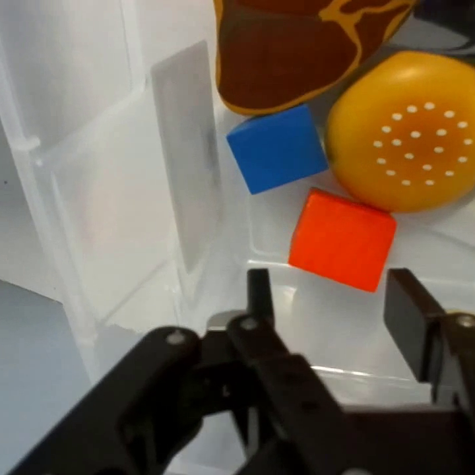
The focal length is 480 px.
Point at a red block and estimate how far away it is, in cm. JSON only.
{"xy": [344, 239], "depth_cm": 22.7}
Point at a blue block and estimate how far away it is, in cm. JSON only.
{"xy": [278, 148], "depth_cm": 20.8}
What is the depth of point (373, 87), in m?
0.188
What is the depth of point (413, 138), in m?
0.192
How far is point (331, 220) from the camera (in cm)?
22.6
